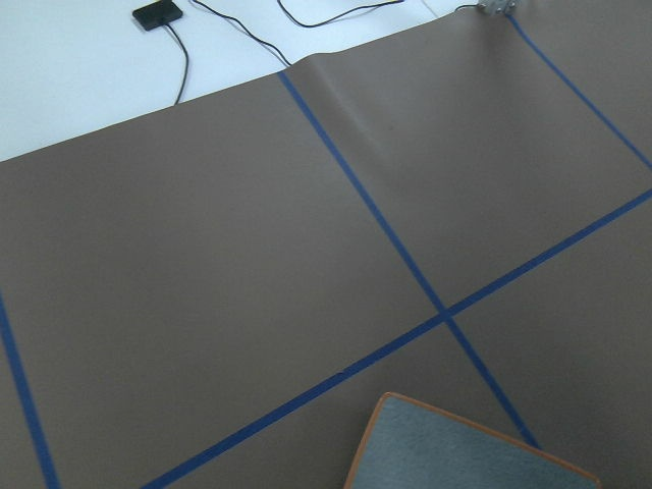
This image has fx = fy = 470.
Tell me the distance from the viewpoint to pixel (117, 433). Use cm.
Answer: around 42.7 centimetres
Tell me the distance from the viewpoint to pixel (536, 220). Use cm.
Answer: around 63.1 centimetres
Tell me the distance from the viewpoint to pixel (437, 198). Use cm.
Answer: around 61.6 centimetres
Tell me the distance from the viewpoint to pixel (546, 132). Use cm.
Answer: around 71.0 centimetres
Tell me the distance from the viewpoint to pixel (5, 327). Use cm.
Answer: around 44.9 centimetres
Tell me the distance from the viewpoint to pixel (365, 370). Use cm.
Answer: around 49.6 centimetres
